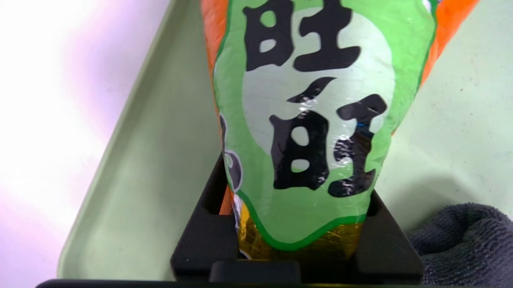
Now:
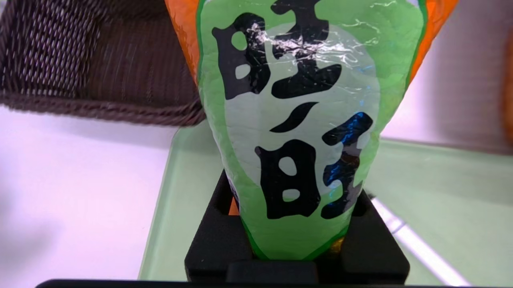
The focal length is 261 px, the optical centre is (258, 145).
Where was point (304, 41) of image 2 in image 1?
moved
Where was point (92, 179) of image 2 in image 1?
out of view
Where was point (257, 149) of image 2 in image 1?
moved
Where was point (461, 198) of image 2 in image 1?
out of view
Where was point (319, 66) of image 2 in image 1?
moved
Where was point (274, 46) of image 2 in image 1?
moved
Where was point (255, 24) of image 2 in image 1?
moved
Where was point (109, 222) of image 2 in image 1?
[27, 56]
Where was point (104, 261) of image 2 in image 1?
[10, 135]
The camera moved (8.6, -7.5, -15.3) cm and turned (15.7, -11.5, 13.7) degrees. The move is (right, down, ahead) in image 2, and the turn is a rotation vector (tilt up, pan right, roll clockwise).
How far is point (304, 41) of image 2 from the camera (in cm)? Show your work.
Same point in image 1: it moved, so can't triangulate
Estimated depth ~ 5.1 cm
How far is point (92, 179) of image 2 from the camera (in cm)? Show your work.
Same point in image 1: out of view, so can't triangulate
Estimated depth ~ 34.8 cm
